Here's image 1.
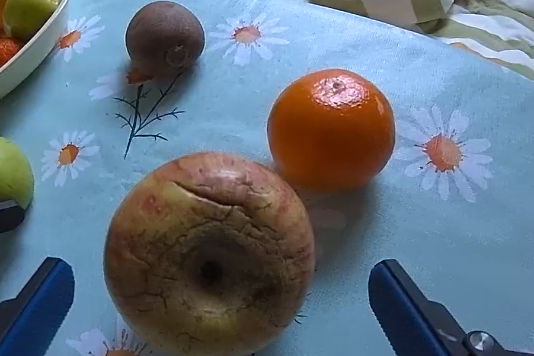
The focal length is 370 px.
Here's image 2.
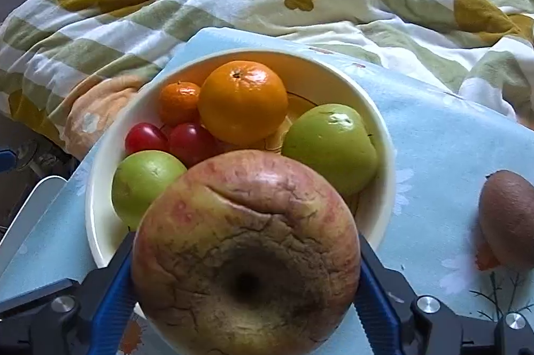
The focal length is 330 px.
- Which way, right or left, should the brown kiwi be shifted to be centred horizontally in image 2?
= left
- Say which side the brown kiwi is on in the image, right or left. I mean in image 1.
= left
